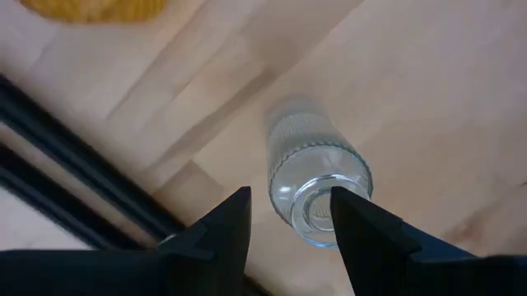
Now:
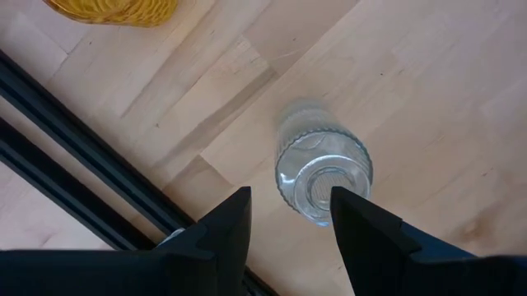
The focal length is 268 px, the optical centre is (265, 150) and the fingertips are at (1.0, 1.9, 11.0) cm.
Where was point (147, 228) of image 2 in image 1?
[137, 234]
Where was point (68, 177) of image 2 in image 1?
[50, 182]
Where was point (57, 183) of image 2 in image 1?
[37, 190]
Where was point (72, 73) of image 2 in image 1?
[48, 71]
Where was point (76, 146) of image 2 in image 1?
[56, 150]
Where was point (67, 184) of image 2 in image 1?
[48, 190]
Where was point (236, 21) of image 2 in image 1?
[230, 20]
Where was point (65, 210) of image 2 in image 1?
[46, 215]
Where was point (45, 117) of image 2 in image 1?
[20, 119]
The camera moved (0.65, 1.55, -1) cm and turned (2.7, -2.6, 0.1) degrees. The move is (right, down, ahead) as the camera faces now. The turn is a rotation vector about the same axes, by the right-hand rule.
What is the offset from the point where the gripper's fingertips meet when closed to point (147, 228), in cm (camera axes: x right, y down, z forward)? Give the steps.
Same point in image 1: (137, 234)
Lens distortion: small
With the camera's turn undone = (137, 234) rotated by (-2.7, 2.6, -0.1) degrees = (150, 246)
Disparity in y = 246 - 228 = 18 px
Pixels from centre = 246 - 150 = 96 px
Depth = (focal length · move down - pixels from centre · move ahead) / disparity = (268 · 1.55 - 96 · (-1)) / 18 = (415.4 - (-96)) / 18 = 511.4 / 18 = 28.4 cm
Right of the camera ≈ -12.6 cm
Down from the camera ≈ 8.4 cm
Offset = (right, down, depth) - fingertips = (-12.6, 8.4, 28.4) - (1.0, 1.9, 11.0) = (-13.6, 6.5, 17.4) cm
Between the fingers? no
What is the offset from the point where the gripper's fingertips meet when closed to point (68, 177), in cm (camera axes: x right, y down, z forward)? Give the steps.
Same point in image 1: (50, 182)
Lens distortion: small
With the camera's turn undone = (50, 182) rotated by (-2.7, 2.6, -0.1) degrees = (68, 194)
Disparity in y = 194 - 177 = 17 px
Pixels from centre = 194 - 150 = 44 px
Depth = (focal length · move down - pixels from centre · move ahead) / disparity = (268 · 1.55 - 44 · (-1)) / 17 = (415.4 - (-44)) / 17 = 459.4 / 17 = 27.0 cm
Right of the camera ≈ -20.2 cm
Down from the camera ≈ 2.7 cm
Offset = (right, down, depth) - fingertips = (-20.2, 2.7, 27.0) - (1.0, 1.9, 11.0) = (-21.2, 0.8, 16.0) cm
Between the fingers? no
